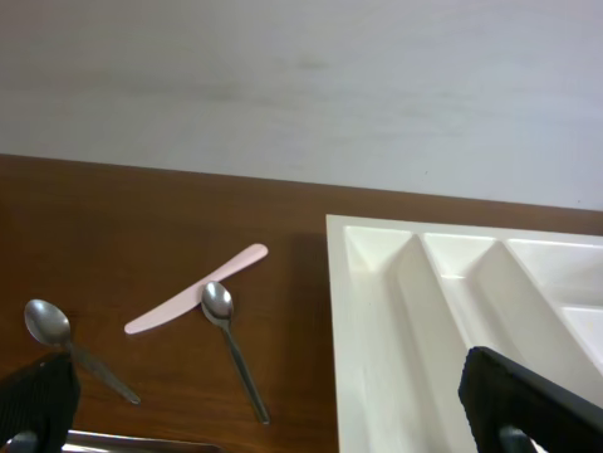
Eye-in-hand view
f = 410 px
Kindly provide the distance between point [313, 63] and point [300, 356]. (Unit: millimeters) 392 mm.
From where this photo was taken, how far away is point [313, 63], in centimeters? 54.8 cm.
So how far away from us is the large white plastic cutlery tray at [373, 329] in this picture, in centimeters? 36.2 cm.
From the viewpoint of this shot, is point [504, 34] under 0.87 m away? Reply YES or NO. YES.
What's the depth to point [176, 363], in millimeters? 305 mm.
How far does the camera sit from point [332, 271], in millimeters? 346 mm.
